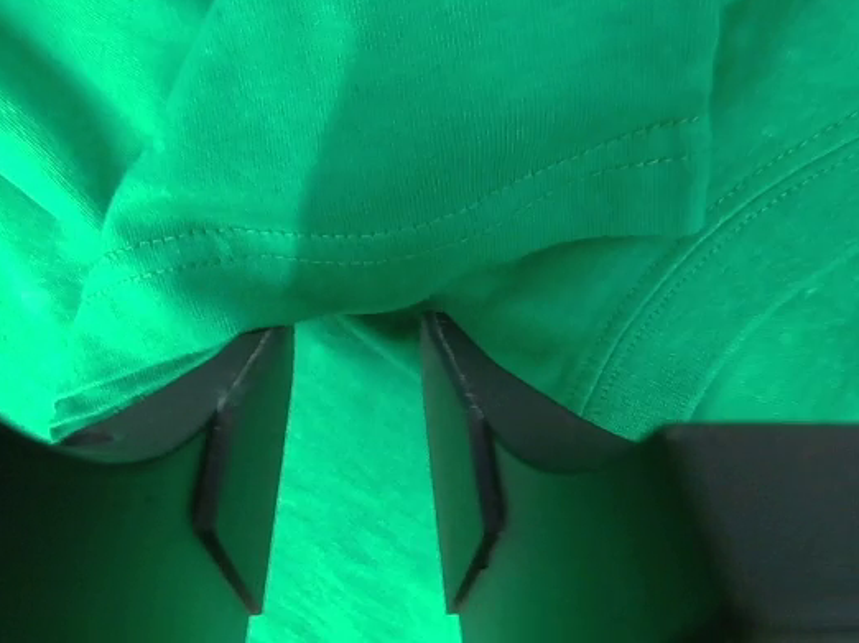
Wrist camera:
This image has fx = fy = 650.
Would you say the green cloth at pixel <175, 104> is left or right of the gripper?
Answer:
left
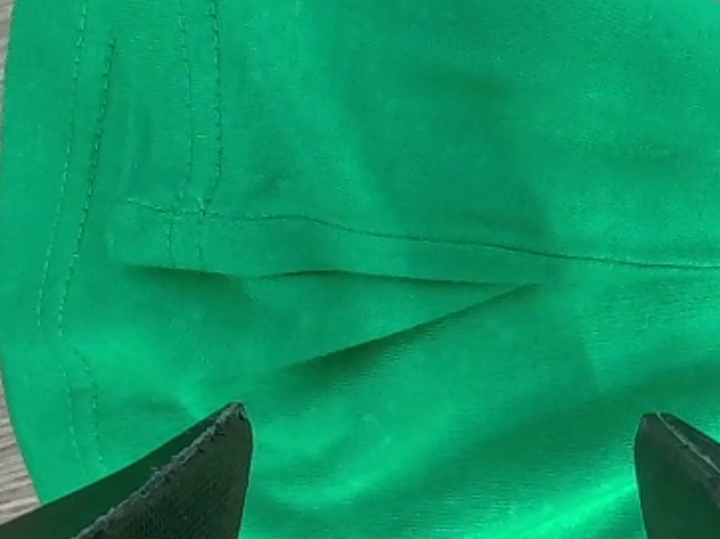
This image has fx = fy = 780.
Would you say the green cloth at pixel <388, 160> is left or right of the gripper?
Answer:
left
